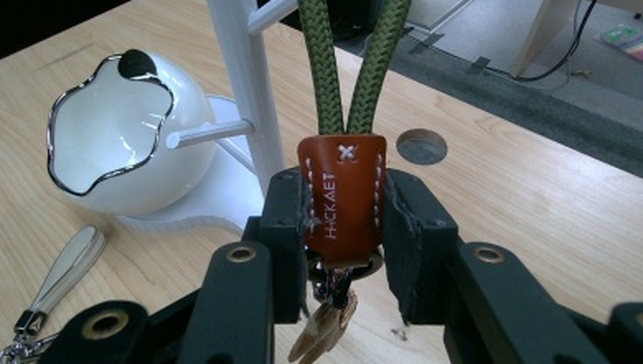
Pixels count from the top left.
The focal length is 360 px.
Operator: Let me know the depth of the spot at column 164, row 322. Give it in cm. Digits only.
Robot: 6.5
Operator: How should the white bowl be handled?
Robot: Gently, as it may be breakable.
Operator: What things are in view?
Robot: In view are a green cord with a brown leather piece, a white rounded bowl with a dark wavy rim, a white stand with pegs, a strap with a metal clasp, a wooden table and the black gripper jaws.
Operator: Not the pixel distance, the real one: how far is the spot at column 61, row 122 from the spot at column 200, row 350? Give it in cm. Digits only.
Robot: 32.3
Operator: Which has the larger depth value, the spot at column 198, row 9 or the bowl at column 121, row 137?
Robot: spot at column 198, row 9
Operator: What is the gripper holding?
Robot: It is holding a brown leather piece attached to a green braided cord.
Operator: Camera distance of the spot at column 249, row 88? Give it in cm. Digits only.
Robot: 17.3
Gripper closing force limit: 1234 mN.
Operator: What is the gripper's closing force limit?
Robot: The closing force limit is 1234 mN.
